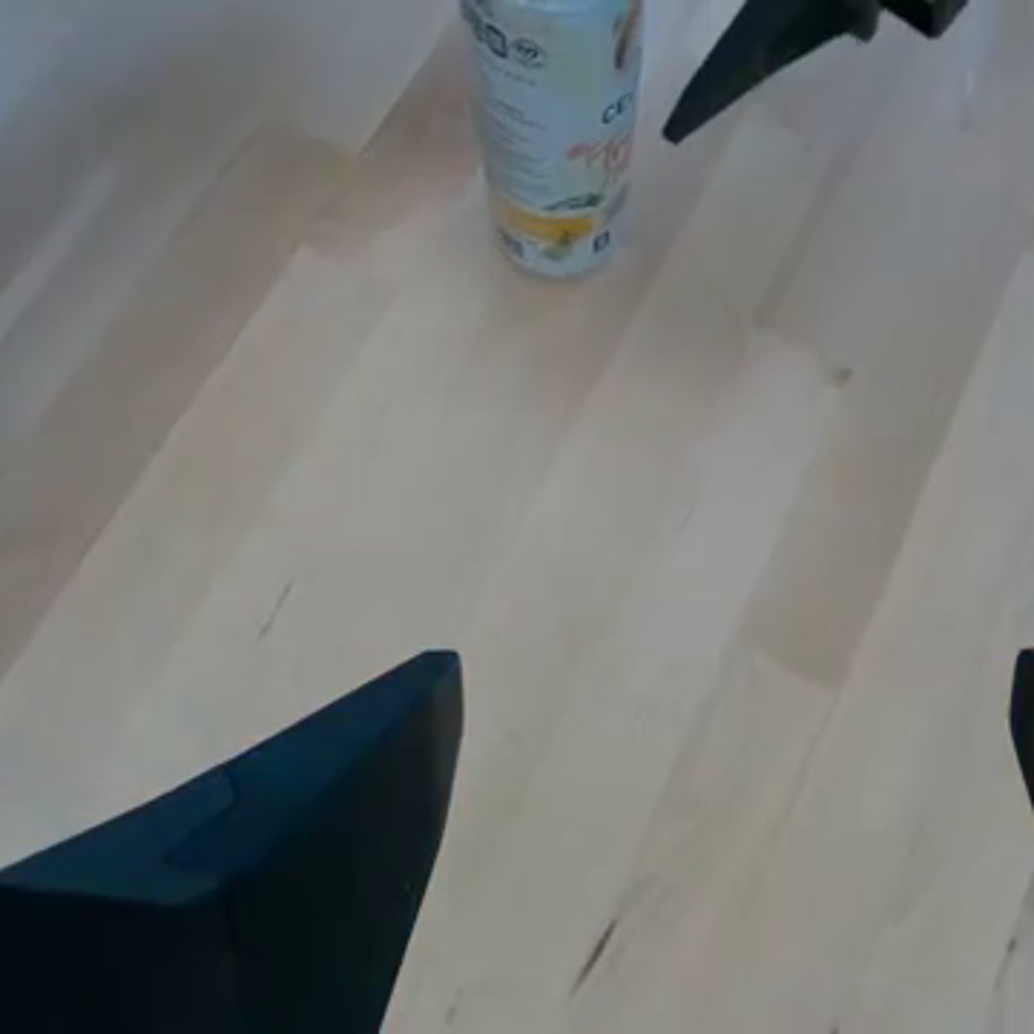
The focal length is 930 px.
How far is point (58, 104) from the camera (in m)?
0.398
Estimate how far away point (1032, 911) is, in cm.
34.6
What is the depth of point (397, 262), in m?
0.392
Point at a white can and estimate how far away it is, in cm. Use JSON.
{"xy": [558, 44], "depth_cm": 27.7}
